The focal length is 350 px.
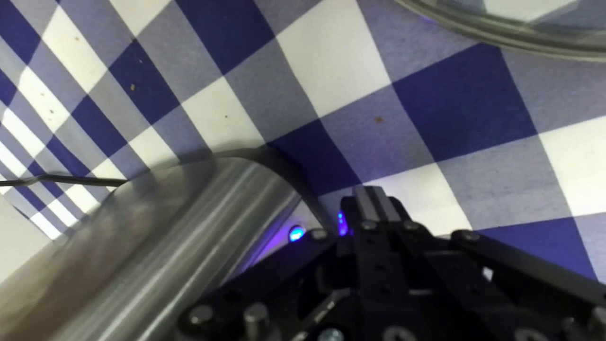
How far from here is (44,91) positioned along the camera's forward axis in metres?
0.277

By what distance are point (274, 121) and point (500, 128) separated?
0.359 feet

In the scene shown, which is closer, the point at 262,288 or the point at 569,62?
the point at 262,288

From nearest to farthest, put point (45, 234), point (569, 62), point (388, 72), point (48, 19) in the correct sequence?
point (569, 62) → point (388, 72) → point (48, 19) → point (45, 234)

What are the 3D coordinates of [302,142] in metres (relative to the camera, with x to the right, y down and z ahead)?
(-0.001, -0.017, 0.193)

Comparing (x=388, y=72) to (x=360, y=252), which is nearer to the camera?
(x=360, y=252)

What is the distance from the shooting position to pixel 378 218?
0.455ft

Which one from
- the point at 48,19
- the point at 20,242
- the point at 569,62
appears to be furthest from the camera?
the point at 20,242

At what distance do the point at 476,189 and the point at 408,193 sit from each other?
0.107 ft

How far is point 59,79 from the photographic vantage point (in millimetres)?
259

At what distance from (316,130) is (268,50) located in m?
0.046

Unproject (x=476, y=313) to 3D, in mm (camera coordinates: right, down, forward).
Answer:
(41, 33, 82)

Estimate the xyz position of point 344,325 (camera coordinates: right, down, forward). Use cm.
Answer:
(1.0, 3.7, 8.5)

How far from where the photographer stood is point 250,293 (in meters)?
0.091

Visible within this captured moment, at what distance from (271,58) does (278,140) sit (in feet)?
0.156

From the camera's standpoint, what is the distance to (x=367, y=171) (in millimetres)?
185

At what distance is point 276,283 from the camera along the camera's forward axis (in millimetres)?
94

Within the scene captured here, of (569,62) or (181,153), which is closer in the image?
(569,62)

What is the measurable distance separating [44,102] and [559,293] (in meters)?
0.354

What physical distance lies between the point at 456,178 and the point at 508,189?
2.2cm

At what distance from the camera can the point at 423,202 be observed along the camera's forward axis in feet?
0.594

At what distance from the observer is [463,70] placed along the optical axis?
136 mm

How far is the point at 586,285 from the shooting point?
0.331 feet
